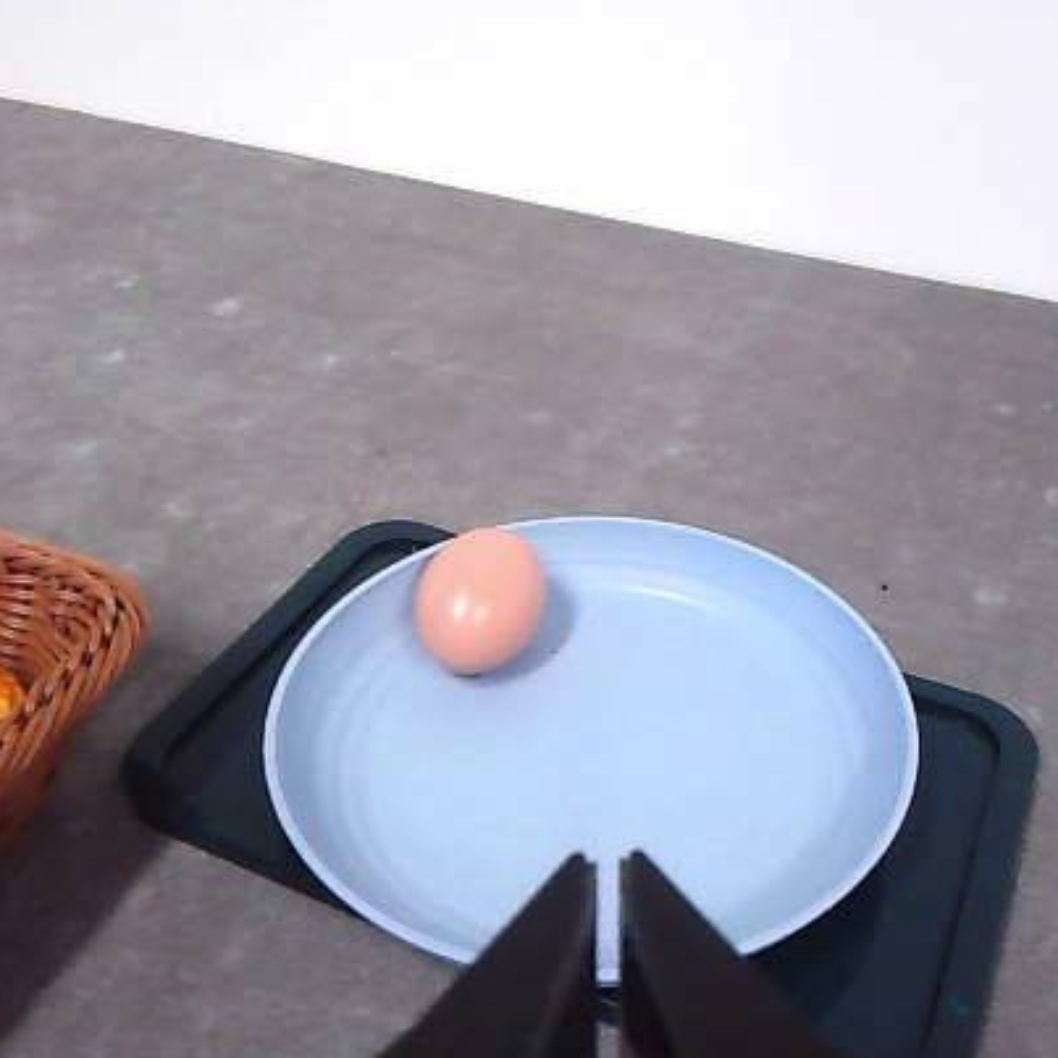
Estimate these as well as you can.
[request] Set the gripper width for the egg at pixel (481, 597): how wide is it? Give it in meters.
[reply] Around 0.051 m.
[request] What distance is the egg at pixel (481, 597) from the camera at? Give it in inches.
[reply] Around 15.5 in.
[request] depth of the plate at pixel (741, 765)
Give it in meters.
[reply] Around 0.383 m.
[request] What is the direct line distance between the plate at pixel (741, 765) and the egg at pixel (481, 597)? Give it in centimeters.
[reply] Around 10.1 cm.
